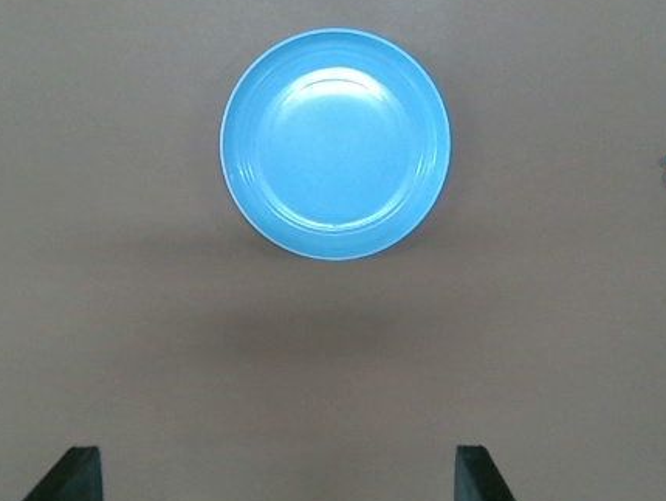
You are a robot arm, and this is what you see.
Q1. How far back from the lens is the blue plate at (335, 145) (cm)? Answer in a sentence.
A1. The blue plate at (335, 145) is at a depth of 52.9 cm.

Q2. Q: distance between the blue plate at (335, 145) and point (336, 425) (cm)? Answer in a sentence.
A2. The straight-line distance between the blue plate at (335, 145) and point (336, 425) is 27.4 cm.

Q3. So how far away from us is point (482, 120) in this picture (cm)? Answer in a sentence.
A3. Relative to the camera, point (482, 120) sits at a depth of 53.6 cm.

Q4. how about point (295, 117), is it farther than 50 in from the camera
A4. No.

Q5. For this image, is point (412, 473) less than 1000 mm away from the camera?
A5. Yes.

